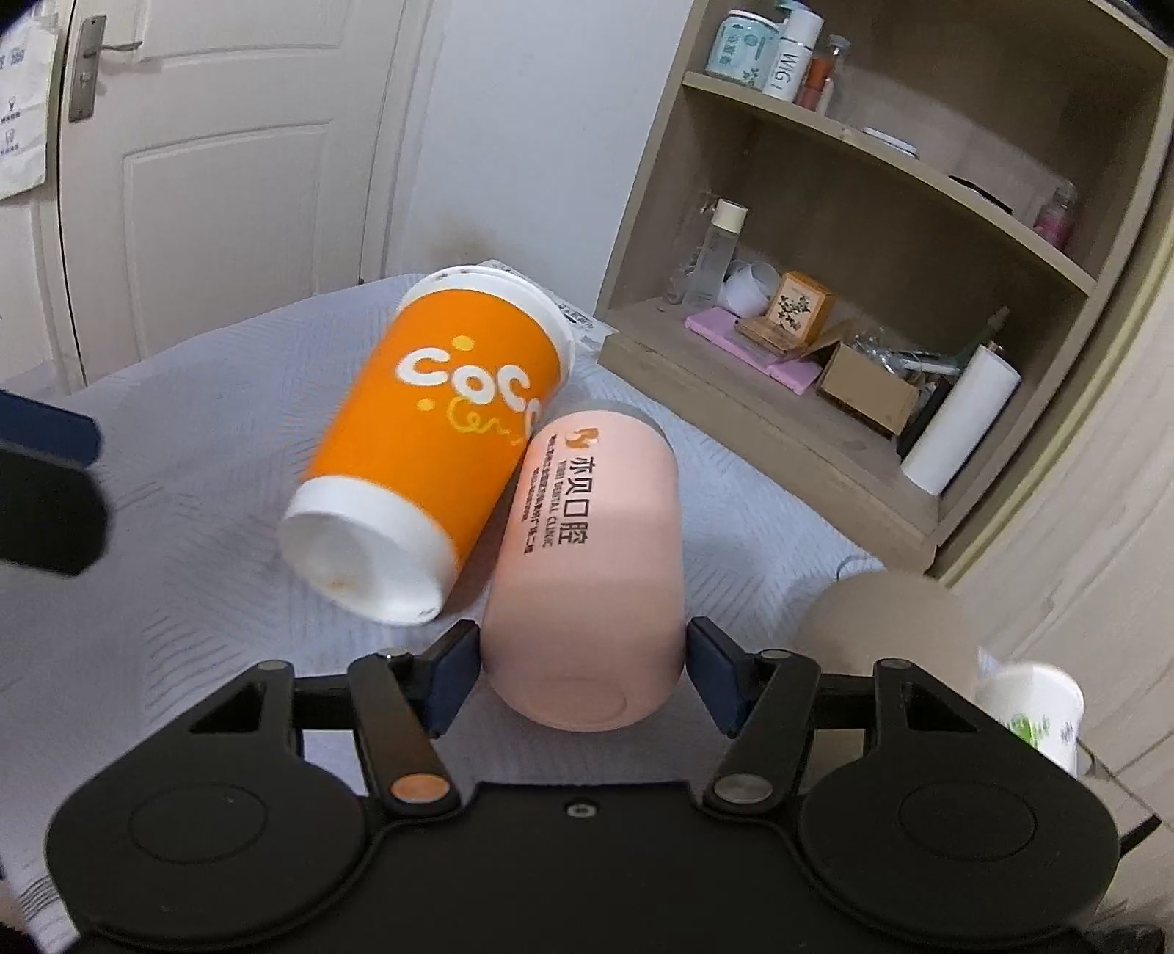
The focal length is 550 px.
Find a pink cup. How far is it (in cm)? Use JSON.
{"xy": [588, 558], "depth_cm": 13.0}
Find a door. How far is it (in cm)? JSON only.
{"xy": [221, 162], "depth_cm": 76.6}
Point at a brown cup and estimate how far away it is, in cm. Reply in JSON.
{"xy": [888, 624], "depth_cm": 15.1}
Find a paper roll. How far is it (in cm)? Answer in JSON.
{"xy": [962, 419], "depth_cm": 48.4}
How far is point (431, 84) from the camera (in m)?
0.99
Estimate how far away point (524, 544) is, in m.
0.14
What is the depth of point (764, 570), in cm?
25.5
